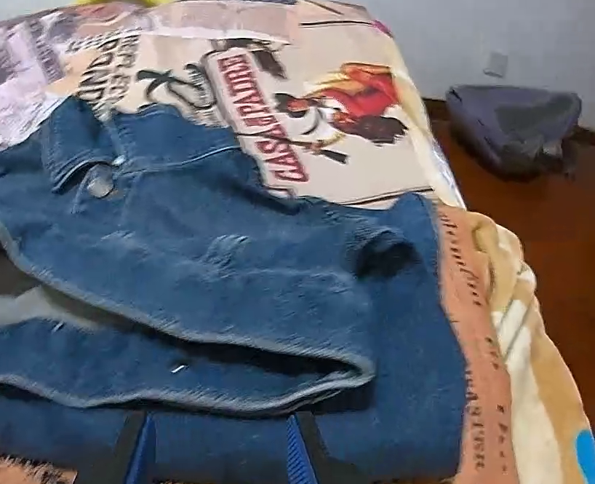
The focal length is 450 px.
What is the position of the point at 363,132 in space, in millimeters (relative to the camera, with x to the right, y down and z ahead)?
(78, -127, 506)

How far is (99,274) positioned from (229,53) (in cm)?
47.1

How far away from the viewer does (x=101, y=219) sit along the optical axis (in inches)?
12.08

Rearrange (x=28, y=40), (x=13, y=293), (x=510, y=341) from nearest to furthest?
1. (x=13, y=293)
2. (x=510, y=341)
3. (x=28, y=40)

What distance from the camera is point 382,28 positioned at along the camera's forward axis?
2.222ft

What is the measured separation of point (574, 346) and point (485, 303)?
85.6cm

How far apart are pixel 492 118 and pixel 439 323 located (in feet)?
4.07

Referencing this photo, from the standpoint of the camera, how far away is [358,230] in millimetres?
213

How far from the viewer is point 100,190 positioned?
327mm

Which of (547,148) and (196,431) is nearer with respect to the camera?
(196,431)

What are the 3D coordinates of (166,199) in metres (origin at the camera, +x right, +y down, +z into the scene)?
(-0.097, -0.033, 0.327)

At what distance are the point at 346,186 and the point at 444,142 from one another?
113.3 centimetres

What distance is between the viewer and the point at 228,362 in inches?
6.82

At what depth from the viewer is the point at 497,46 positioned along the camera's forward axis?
1381 mm

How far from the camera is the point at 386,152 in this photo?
48.4 cm

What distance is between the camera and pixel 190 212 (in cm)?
32.3

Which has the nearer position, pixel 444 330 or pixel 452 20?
pixel 444 330

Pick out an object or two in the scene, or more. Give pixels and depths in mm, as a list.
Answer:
- grey bag [511,124]: 1230 mm
